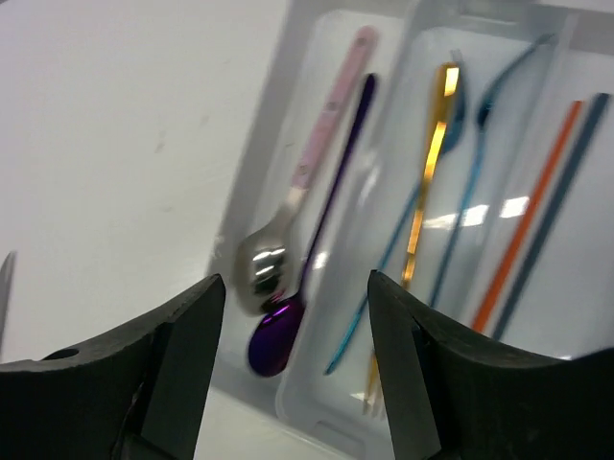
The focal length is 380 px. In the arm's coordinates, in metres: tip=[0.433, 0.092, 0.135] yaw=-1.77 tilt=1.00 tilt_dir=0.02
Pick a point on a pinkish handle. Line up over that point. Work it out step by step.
Pinkish handle: at (366, 38)
Going straight down, the gripper lands at: (351, 276)
Error right in the picture ≈ 0.016 m
Error up in the picture ≈ 0.151 m
Picture right, in the arm's axes = (cos(yaw), sin(yaw)) = (cos(-1.77), sin(-1.77)) = (-0.198, -0.980)
Picture up, in the arm's axes = (-sin(yaw), cos(yaw)) = (0.980, -0.198)
Move = error right × picture right + error up × picture up = 0.016 × (-0.198, -0.980) + 0.151 × (0.980, -0.198) = (0.145, -0.046) m
Target = tip + move = (0.433, 0.092) + (0.145, -0.046) = (0.578, 0.046) m
Length of the move = √(0.145² + (-0.046)²) = 0.152 m
Already lined up (within 0.02 m)? 0.152 ≥ 0.02, so no
